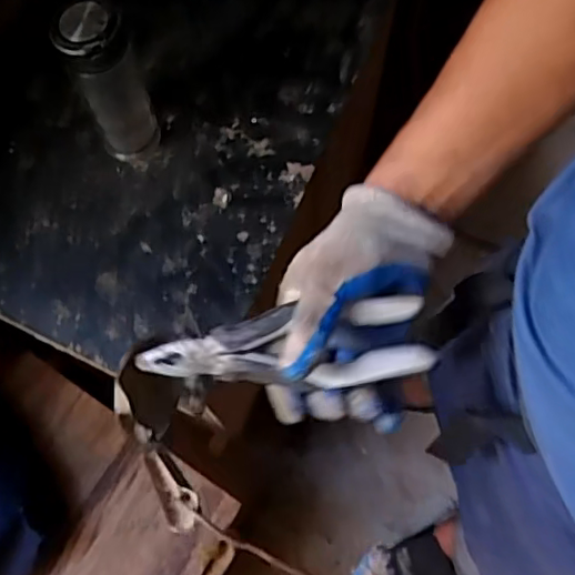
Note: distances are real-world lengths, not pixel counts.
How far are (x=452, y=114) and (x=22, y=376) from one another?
71.6 centimetres

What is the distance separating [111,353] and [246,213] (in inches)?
7.98

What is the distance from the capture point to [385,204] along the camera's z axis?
418 millimetres

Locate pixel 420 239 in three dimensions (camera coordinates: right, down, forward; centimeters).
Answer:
(8.4, -3.5, 42.2)

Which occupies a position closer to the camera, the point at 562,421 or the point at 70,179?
the point at 562,421

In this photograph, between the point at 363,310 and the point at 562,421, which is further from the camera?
the point at 363,310

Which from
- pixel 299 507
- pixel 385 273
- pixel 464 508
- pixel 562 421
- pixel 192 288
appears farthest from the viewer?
pixel 299 507

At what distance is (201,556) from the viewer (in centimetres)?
87.8

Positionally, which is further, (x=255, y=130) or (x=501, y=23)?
(x=255, y=130)

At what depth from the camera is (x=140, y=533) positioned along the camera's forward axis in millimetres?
890

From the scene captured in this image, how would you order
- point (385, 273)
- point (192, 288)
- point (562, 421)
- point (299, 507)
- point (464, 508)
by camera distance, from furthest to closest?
point (299, 507) > point (464, 508) > point (192, 288) > point (385, 273) > point (562, 421)

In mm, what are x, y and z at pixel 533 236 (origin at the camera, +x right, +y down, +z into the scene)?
(160, -37, 438)

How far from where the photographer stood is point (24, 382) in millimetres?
891

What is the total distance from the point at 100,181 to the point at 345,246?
15.35 inches

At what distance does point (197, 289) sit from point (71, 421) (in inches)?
14.83

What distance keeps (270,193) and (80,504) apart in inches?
20.05

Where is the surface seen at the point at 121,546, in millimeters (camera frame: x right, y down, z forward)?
(-226, 335, 885)

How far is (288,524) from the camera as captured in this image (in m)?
1.26

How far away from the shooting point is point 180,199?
701mm

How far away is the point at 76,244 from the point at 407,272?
1.310 feet

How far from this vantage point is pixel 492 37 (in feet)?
1.32

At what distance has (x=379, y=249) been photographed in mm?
412

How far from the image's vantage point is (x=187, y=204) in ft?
2.28
